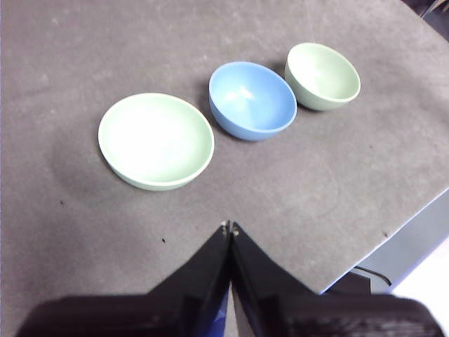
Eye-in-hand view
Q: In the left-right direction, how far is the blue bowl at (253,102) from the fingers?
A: right 3.9 cm
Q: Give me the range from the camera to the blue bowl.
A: 52.4 cm
